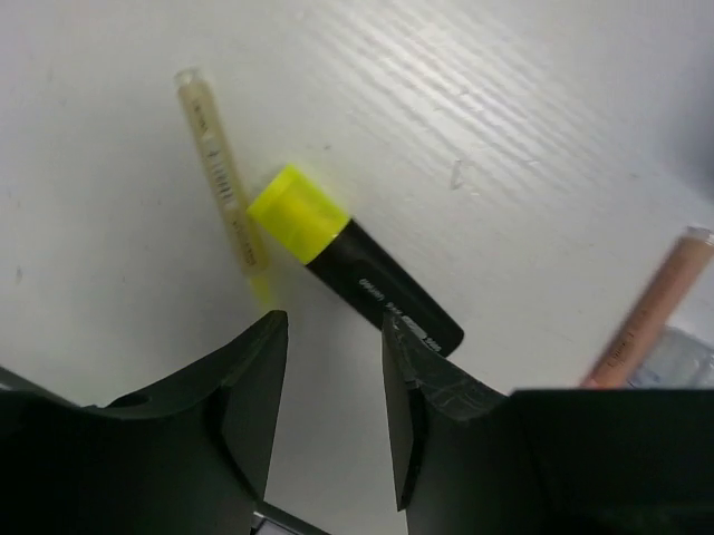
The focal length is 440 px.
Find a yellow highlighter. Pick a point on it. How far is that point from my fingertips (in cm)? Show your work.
Where the fingertips would meet: at (332, 321), depth ≈ 14.9 cm
Yellow highlighter: at (194, 89), depth ≈ 15.9 cm
Forward = object depth - fingertip depth = 15.9 - 14.9 = 1.0 cm
Right of the fingertips ≈ -5.1 cm
Down from the fingertips ≈ -8.3 cm
Distance = √(forward² + right² + down²) = √(1.0² + (-5.1)² + (-8.3)²) = 9.8 cm
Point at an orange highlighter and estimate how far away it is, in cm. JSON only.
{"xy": [693, 251], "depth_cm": 18.5}
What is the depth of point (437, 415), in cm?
6.4
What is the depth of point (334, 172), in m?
0.177
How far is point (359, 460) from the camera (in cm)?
21.7
